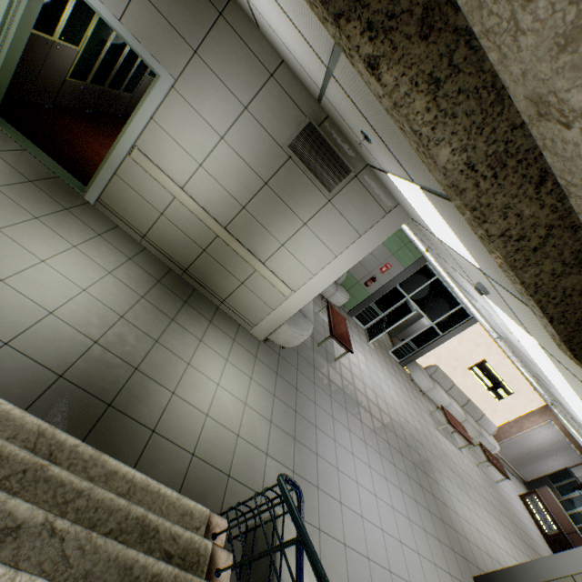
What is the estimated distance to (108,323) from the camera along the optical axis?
11.0ft

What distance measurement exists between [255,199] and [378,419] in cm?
592

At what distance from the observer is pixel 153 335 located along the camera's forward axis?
3.71m

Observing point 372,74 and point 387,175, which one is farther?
point 387,175

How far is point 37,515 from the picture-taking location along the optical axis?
1.65 metres

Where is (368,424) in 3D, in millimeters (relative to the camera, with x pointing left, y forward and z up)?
(-1749, 6547, -2997)

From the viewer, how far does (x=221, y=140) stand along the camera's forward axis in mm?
3955

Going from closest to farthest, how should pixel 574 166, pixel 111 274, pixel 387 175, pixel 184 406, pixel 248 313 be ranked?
pixel 574 166
pixel 387 175
pixel 184 406
pixel 111 274
pixel 248 313

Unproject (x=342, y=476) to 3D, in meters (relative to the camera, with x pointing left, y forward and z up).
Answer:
(-0.83, 4.71, -3.00)

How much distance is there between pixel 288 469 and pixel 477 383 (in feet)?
37.8

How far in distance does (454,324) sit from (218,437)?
10.4 meters

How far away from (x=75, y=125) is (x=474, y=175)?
22.6 ft

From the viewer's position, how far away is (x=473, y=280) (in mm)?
3438

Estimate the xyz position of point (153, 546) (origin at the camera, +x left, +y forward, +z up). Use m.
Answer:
(0.99, 2.09, -1.83)

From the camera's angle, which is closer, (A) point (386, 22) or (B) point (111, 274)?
(A) point (386, 22)

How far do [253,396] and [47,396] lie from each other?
8.18 ft

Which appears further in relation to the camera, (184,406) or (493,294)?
(184,406)

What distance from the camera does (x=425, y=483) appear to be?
22.2 ft

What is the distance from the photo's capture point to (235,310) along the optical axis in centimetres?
521

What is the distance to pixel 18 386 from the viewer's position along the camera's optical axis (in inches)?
93.9

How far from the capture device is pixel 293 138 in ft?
12.7

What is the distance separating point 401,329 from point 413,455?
24.3 ft

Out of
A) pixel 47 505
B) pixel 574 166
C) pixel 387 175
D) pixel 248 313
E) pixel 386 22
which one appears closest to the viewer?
pixel 386 22
